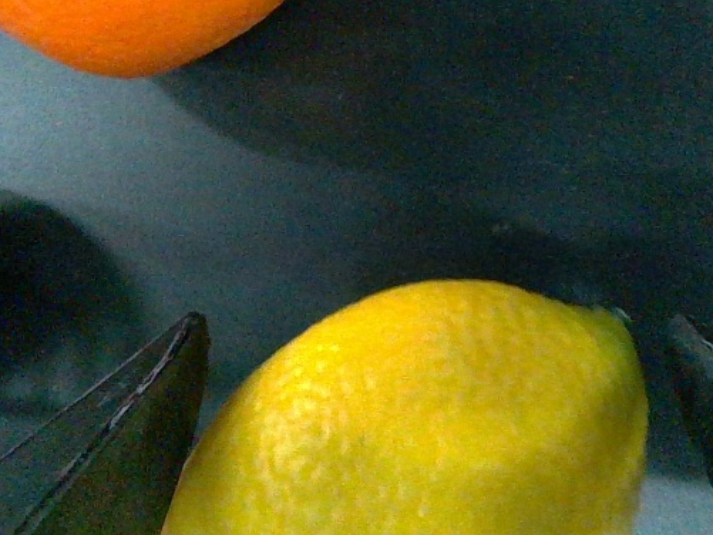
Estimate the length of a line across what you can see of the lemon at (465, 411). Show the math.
True size ≈ 6.7 cm
Endpoints: (221, 411), (646, 411)
Apparent size = 646 - 221 = 425 px
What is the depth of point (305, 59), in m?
0.143
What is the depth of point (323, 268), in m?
0.134
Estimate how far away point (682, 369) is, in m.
0.096
